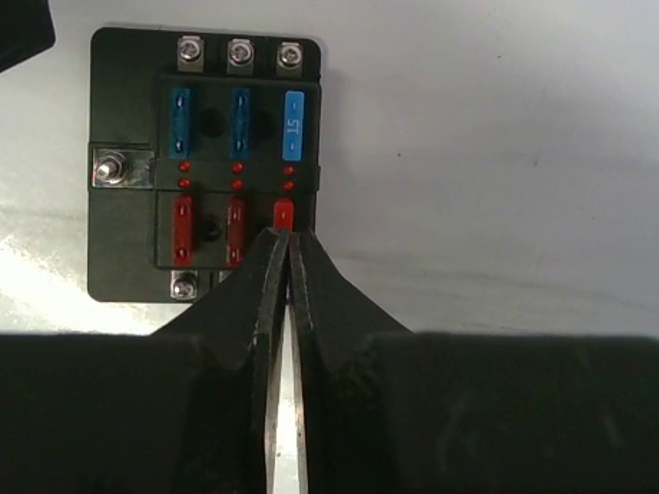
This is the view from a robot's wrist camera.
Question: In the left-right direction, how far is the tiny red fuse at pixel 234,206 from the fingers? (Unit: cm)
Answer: 1.3 centimeters left, approximately.

